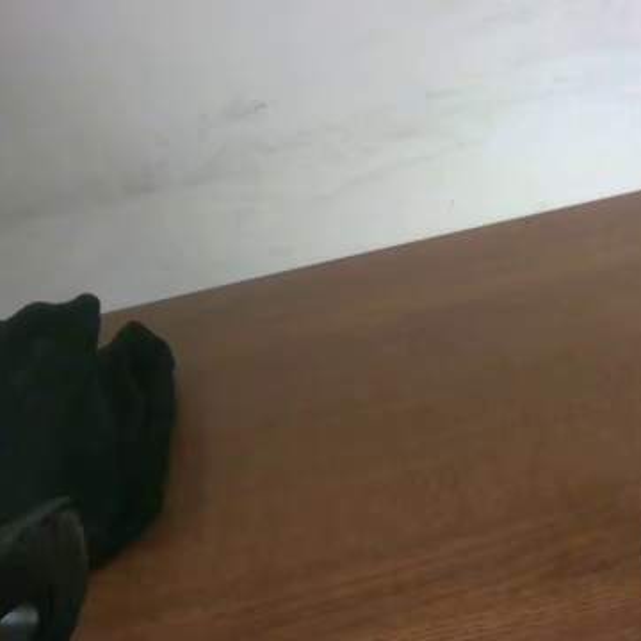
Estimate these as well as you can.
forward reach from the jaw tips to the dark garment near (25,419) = 18 cm
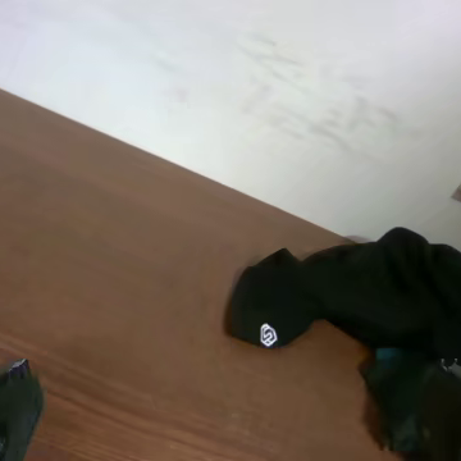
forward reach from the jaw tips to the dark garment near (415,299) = 29 cm
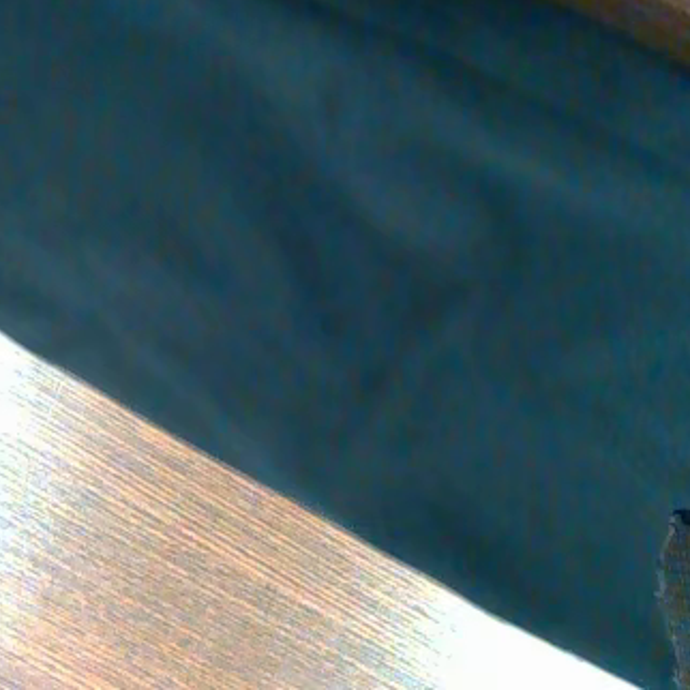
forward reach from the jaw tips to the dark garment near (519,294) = 7 cm
